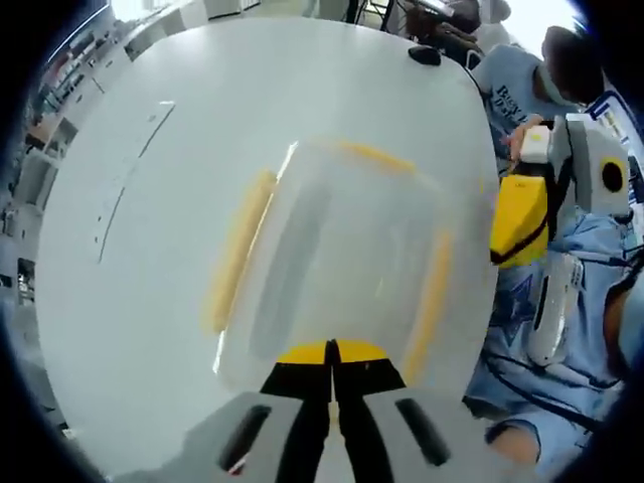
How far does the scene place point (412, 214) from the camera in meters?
0.225

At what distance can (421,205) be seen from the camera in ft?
0.748

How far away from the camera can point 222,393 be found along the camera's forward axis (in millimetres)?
168

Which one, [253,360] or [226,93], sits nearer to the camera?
[253,360]

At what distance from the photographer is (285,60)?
0.277 meters

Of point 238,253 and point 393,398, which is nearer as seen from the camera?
point 393,398

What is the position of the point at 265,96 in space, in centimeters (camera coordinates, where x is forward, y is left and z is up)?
(25.2, 9.2, 21.3)

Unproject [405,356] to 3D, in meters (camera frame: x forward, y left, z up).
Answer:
(0.191, -0.082, -0.124)

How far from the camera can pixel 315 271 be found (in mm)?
205

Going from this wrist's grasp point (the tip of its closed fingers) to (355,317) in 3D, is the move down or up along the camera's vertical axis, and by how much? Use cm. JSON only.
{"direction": "down", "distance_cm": 2.5}

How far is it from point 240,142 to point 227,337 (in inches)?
8.96

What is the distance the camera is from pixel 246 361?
180mm

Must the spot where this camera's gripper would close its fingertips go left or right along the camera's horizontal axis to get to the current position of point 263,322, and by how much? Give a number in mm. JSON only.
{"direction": "left", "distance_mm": 61}

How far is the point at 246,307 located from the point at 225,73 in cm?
39.2

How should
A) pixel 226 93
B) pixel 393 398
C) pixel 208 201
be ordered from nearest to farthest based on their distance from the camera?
pixel 393 398
pixel 208 201
pixel 226 93

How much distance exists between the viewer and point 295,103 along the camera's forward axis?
250 mm

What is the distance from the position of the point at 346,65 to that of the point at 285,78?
11.4 centimetres

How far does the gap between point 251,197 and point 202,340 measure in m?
0.166

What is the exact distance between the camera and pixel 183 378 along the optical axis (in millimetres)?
166

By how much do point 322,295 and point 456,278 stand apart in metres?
0.156

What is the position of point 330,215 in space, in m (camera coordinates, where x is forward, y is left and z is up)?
(0.218, -0.003, 0.025)

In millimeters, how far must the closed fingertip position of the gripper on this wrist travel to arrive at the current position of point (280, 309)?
84

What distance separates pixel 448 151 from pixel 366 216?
171 millimetres

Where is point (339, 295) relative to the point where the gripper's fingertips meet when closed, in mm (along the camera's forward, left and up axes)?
(77, -14, -3)

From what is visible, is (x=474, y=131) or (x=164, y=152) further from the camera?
(x=474, y=131)

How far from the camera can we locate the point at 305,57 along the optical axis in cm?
28.2

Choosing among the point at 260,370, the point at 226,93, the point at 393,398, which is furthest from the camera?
the point at 226,93
